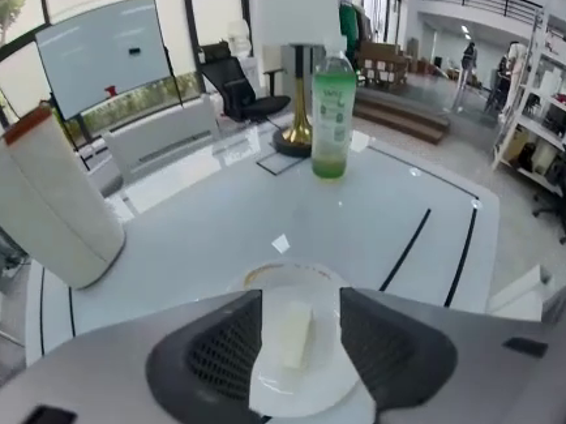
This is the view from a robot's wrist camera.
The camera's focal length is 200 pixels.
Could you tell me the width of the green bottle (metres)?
0.058
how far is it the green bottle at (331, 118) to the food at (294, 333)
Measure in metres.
0.282
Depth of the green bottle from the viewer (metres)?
0.283
